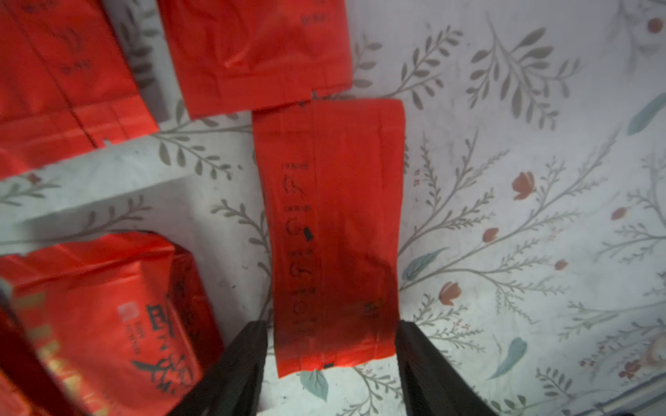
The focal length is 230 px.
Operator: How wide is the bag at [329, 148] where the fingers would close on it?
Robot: 4.8 cm
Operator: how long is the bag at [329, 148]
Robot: 9.9 cm
